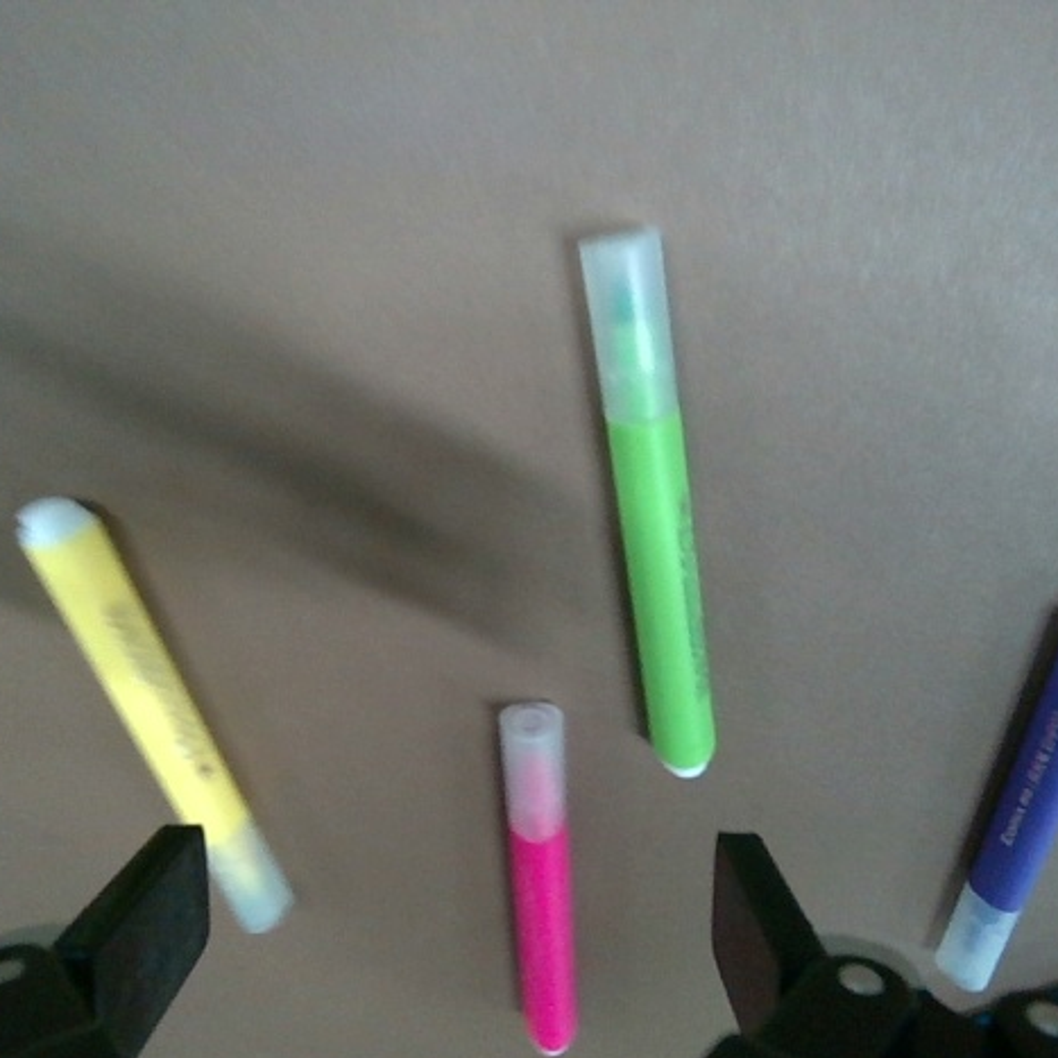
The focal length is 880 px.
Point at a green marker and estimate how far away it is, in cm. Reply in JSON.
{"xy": [658, 535], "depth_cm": 18.6}
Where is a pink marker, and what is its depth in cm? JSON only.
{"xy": [540, 911], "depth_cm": 24.5}
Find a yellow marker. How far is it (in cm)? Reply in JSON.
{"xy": [150, 705], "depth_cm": 20.7}
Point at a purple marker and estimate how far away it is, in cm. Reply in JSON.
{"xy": [1038, 794], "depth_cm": 22.6}
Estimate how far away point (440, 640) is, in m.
0.21
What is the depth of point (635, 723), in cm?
22.5
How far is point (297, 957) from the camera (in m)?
0.27
